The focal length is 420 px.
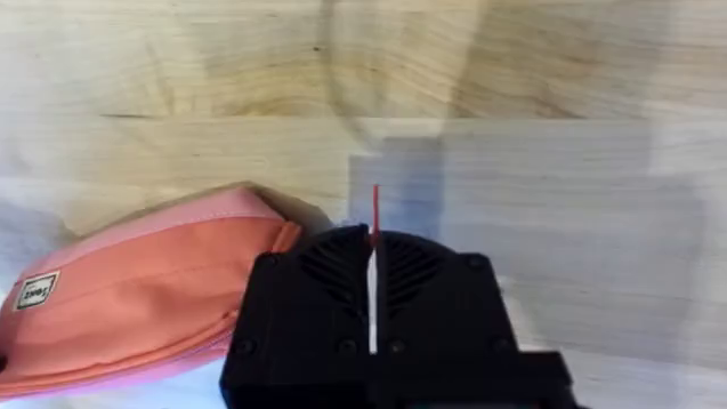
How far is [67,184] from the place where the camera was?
0.907ft

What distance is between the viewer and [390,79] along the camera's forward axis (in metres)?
0.192

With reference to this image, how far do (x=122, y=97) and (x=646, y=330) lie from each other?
31.4 centimetres

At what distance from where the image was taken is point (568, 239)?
20.9 centimetres

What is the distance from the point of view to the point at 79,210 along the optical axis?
11.25 inches

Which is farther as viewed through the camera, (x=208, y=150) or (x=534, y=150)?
(x=208, y=150)

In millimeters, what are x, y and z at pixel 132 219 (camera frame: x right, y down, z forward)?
(-152, 10, 277)

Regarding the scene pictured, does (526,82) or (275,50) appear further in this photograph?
(275,50)

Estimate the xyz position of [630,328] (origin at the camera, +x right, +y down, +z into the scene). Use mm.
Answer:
(145, 67, 226)

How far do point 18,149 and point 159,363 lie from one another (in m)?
0.174

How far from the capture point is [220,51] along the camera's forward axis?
0.676 feet

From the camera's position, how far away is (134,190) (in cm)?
26.4

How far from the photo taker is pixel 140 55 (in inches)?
8.56

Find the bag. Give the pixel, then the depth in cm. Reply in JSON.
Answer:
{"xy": [136, 296], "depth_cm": 23.3}

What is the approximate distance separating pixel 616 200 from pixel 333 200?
140 mm

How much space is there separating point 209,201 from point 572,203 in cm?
19.4

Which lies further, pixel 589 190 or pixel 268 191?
pixel 268 191

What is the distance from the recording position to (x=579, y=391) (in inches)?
10.09
